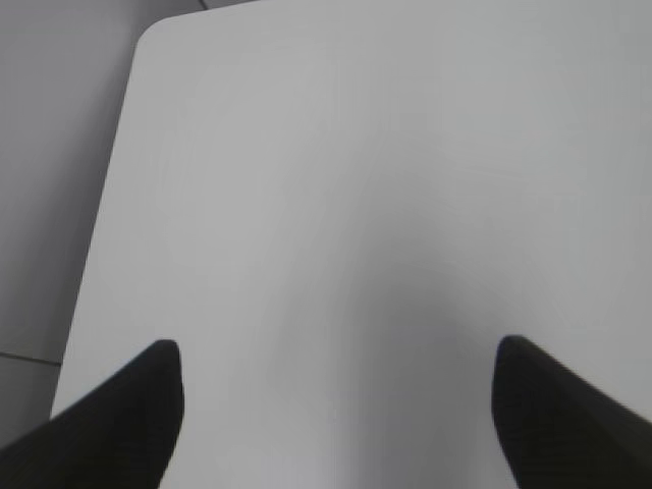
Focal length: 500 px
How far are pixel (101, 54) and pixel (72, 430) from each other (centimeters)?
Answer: 42 cm.
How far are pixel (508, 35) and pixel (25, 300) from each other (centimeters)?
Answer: 40 cm.
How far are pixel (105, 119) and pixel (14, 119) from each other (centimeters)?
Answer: 9 cm.
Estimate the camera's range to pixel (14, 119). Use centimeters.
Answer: 36 cm.
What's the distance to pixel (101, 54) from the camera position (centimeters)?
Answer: 43 cm.
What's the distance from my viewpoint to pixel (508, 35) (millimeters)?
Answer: 342 mm.
